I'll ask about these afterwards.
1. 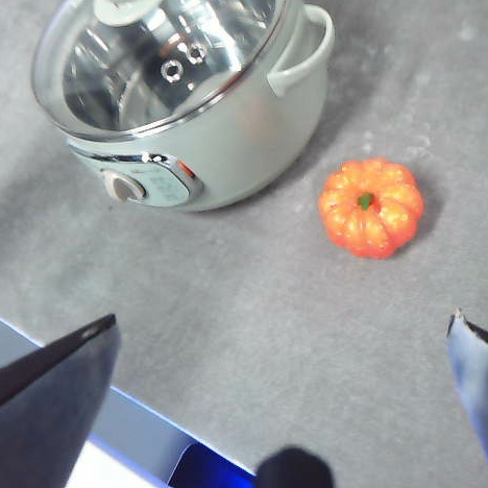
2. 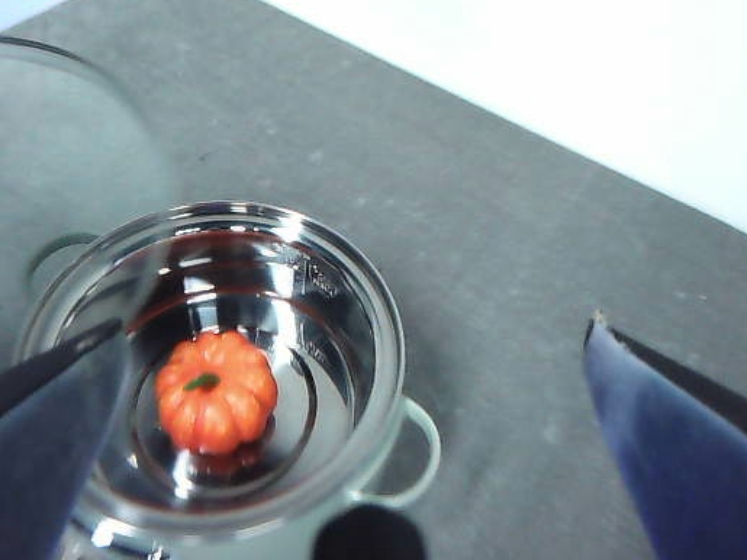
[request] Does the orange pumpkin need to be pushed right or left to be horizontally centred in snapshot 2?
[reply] Right
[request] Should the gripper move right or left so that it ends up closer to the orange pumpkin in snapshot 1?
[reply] Right
